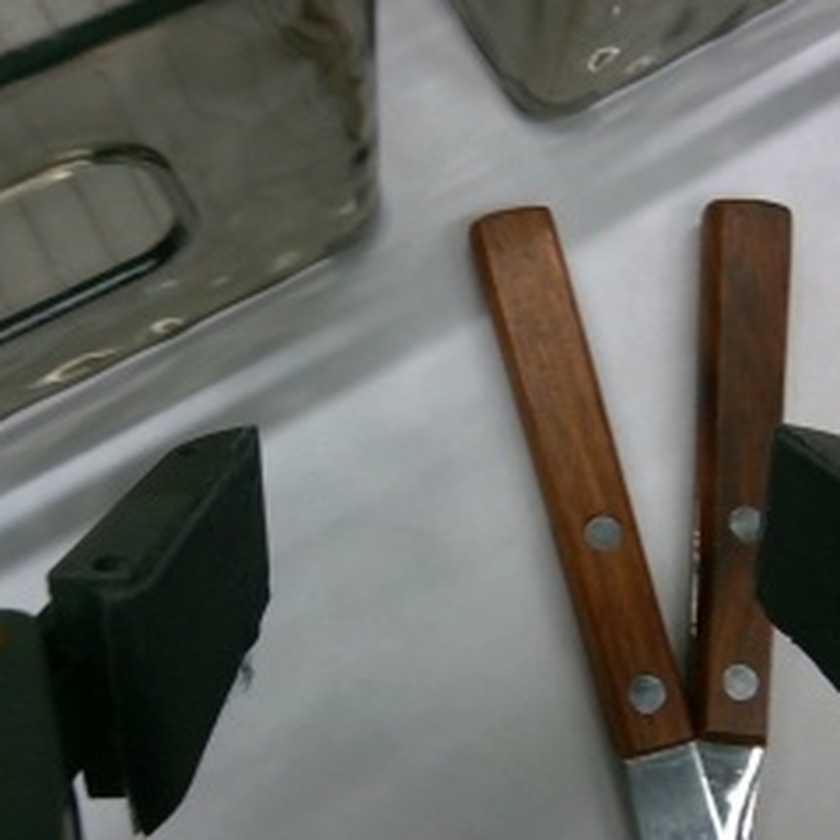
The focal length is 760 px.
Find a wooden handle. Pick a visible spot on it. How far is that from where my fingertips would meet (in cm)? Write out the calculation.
Where the fingertips would meet: at (523, 464), depth ≈ 11.2 cm
Wooden handle: at (512, 236), depth ≈ 13.9 cm
Ahead = object depth − fingertip depth = 13.9 − 11.2 = 2.7 cm
Right of the fingertips ≈ 0.1 cm
Down from the fingertips ≈ -4.0 cm
Distance = √(ahead² + right² + down²) = √(2.7² + 0.1² + (-4.0)²) = 4.8 cm
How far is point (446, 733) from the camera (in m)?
0.133
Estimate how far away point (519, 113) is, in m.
0.154
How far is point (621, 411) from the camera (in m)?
0.145
